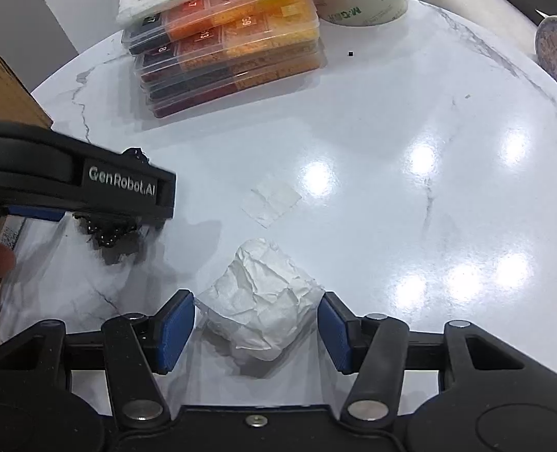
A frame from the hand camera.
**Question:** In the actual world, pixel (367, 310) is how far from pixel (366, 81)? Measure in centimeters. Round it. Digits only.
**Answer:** 15

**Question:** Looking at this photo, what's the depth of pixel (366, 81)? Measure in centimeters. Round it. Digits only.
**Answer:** 24

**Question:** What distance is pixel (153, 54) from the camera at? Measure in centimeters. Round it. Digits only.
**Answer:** 23

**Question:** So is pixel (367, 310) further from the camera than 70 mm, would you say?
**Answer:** Yes

